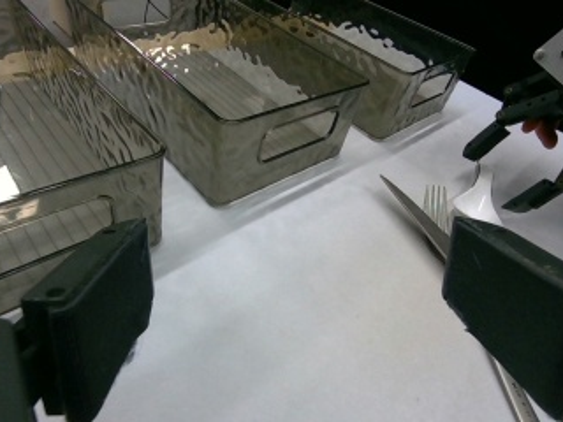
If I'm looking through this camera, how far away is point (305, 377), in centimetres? 20.8 cm
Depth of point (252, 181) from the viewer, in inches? 11.5 in
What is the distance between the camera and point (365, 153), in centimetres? 38.3 cm
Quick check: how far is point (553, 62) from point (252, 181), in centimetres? 23.4 cm
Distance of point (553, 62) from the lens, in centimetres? 27.9 cm
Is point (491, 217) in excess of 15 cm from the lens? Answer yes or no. yes
